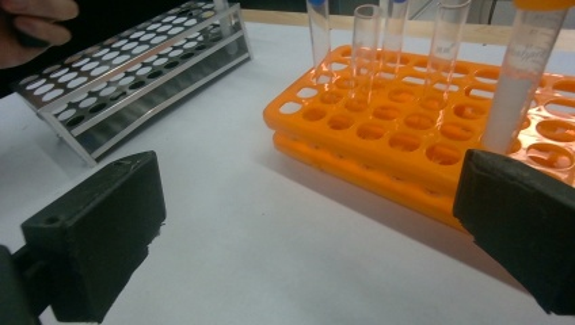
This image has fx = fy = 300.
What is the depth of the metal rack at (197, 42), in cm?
33.7
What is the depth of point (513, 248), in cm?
7.0
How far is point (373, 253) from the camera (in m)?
0.182
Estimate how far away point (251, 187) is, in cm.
24.2
